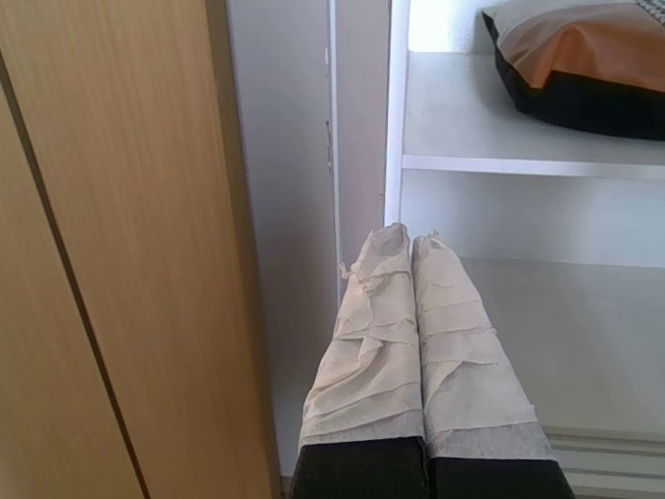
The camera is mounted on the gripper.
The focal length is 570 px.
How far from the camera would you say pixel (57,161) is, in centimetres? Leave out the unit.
40.7

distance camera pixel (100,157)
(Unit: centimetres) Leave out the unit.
40.6

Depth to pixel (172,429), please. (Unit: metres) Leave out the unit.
0.549

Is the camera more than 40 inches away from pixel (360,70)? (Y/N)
N

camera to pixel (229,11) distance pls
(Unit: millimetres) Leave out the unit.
460

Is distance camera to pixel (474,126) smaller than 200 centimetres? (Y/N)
Y

